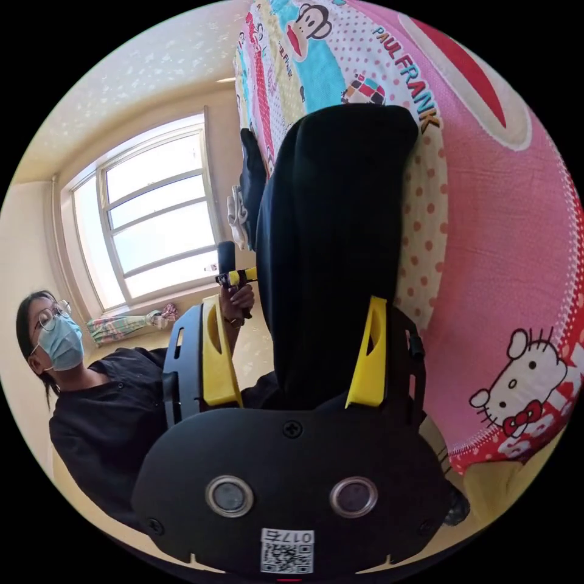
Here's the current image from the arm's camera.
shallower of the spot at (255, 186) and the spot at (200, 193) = spot at (255, 186)
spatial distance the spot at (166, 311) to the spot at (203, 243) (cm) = 59.1
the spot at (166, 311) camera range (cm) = 106.8
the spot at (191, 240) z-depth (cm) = 112.1
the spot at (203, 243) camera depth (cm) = 115.8
